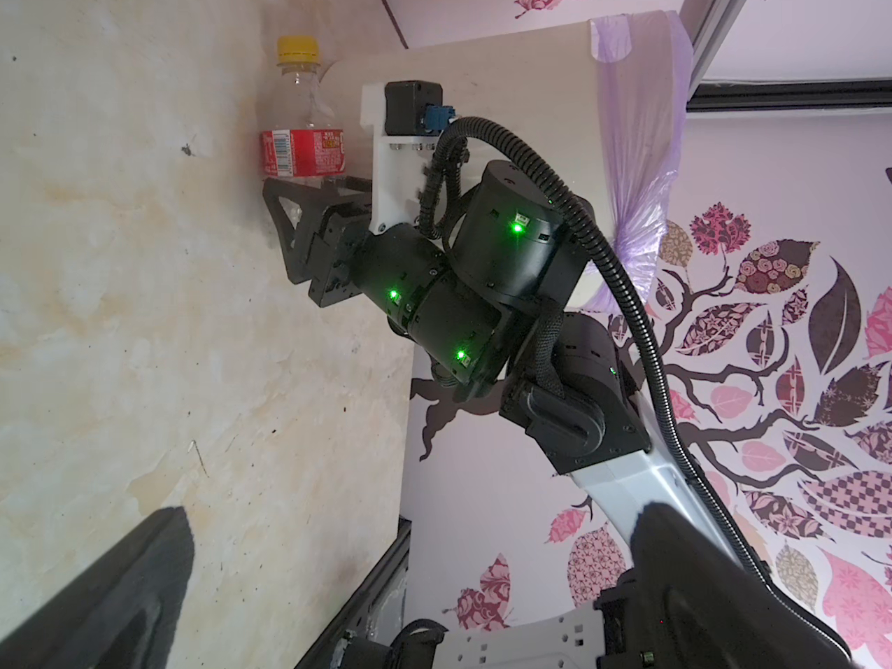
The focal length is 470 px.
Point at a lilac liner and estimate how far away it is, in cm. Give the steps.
Pixel: (641, 107)
Edge pixels: (639, 13), (658, 250)
Apparent size = √((658 - 639)² + (250 - 13)²) = 238 px
Real size ≈ 16.5 cm
Depth = focal length · real size / apparent size = 470 · 16.5 / 238 = 32.6 cm
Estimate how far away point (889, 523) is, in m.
0.66
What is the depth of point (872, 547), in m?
0.66
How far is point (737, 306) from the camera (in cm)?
75.2
